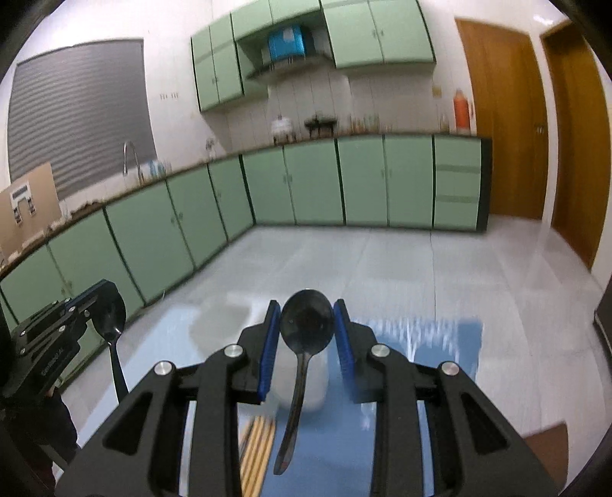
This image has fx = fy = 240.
Query: camera to the point at (420, 150) distance pls
Answer in a sentence.
Result: The picture puts the point at (420, 150) at a depth of 1.42 m.
Query: From this vantage point, how far off is the point at (472, 131)? Answer in a sentence.
Result: The camera sees the point at (472, 131) at a depth of 1.54 m.
Query: Please determine how far apart the point at (216, 179) and the point at (472, 131) are. Answer in a sentence.
Result: The distance separating the point at (216, 179) and the point at (472, 131) is roughly 2.35 m.
Query: Tell me the distance from the camera to the point at (311, 252). Answer in a sentence.
Result: Along the camera's viewing axis, the point at (311, 252) is 1.71 m out.
